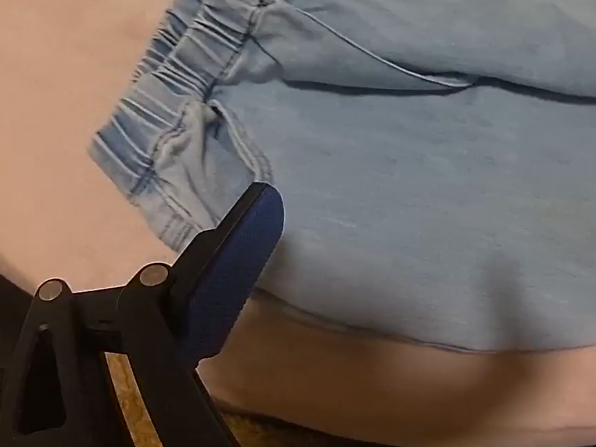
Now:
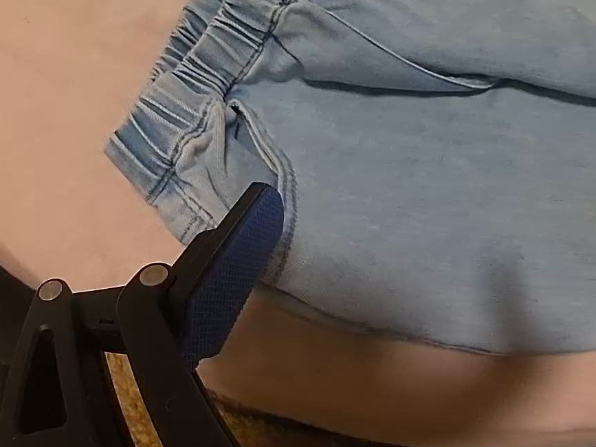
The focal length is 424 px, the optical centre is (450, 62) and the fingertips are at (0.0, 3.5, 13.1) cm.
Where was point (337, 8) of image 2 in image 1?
[316, 9]
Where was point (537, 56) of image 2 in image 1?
[516, 54]
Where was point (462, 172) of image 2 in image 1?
[443, 171]
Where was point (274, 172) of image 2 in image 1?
[252, 171]
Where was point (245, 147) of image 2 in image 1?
[223, 146]
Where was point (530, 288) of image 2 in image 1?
[513, 285]
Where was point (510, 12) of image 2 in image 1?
[490, 11]
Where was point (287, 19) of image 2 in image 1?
[265, 20]
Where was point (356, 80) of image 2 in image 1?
[333, 79]
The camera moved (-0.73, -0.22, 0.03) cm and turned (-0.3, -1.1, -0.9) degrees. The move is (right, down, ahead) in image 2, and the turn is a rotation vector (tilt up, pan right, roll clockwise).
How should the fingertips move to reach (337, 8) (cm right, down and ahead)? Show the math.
In image 1: (316, 9)
Lens distortion: too large to triangulate
Estimated depth: about 25.0 cm
Right of the camera: about -6.8 cm
Down from the camera: about -3.3 cm
From the fingertips = (right, down, depth) - fingertips = (-6.8, -3.3, 25.0) - (0.0, 3.5, 13.1) = (-6.8, -6.8, 11.9) cm
Between the fingers? no
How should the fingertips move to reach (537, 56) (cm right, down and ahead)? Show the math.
In image 1: (516, 54)
Lens distortion: too large to triangulate
Estimated depth: about 25.5 cm
Right of the camera = (x - centre x) * depth / focal length = (537 - 450) * 25.5 / 424 = 5.2 cm
Down from the camera = (y - centre y) * depth / focal length = (56 - 62) * 25.5 / 424 = -0.4 cm
From the fingertips = (right, down, depth) - fingertips = (5.2, -0.4, 25.5) - (0.0, 3.5, 13.1) = (5.2, -3.9, 12.4) cm
Between the fingers? no
